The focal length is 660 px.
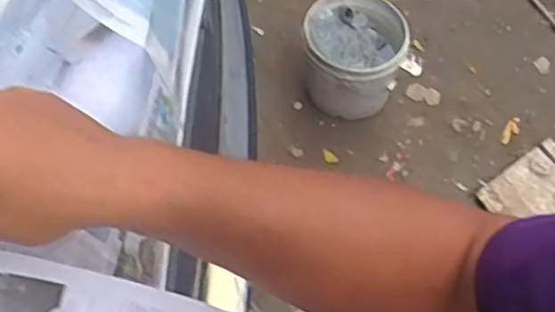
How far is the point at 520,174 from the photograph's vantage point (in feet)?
5.539

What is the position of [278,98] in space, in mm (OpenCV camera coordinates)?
(3, -156, 1763)

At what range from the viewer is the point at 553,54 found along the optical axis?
72.32 inches

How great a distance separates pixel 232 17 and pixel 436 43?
0.887 metres

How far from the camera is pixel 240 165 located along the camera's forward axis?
0.398 metres

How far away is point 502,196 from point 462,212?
1316mm

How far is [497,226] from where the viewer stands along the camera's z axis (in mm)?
419

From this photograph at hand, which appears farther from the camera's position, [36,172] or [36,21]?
[36,21]

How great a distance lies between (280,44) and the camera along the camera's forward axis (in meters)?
1.854

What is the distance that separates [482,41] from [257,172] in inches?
64.46

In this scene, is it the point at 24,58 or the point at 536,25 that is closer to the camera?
the point at 24,58

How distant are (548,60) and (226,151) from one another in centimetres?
116.0

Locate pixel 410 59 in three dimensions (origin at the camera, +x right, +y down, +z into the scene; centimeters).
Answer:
(37.7, -27.6, 184.2)

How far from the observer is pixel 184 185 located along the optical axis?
14.69 inches

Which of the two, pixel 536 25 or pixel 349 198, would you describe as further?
pixel 536 25

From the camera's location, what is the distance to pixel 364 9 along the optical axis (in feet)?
5.389

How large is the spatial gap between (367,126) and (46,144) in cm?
141.6

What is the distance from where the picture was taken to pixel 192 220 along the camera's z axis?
37.9 cm

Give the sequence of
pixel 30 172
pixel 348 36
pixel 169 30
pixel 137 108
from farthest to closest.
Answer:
pixel 348 36 → pixel 169 30 → pixel 137 108 → pixel 30 172

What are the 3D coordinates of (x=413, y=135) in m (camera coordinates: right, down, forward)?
(0.359, -0.055, 1.721)

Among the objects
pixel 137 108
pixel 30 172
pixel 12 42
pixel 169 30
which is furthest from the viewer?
pixel 169 30

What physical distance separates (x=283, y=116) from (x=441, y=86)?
444 millimetres

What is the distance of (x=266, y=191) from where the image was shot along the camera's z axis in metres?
0.393
